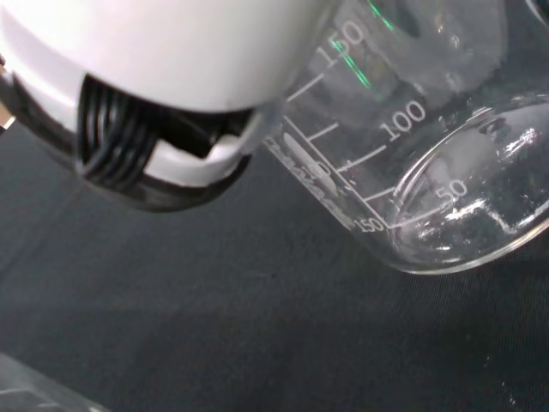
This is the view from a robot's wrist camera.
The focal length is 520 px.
Could you check which is nearer to the camera, point [71, 250] or point [179, 329]?

point [179, 329]

Depth to the dark cloth @ [223, 336], please. Measure in cm. Answer "none" if you can't see it.

About 20.4 cm.

